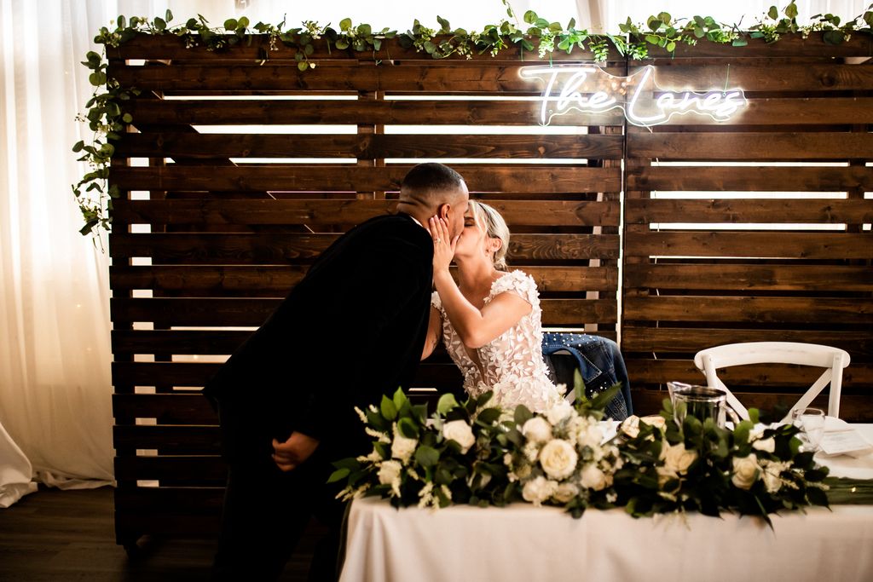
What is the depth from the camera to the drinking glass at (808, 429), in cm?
171.3
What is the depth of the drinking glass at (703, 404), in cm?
161.5
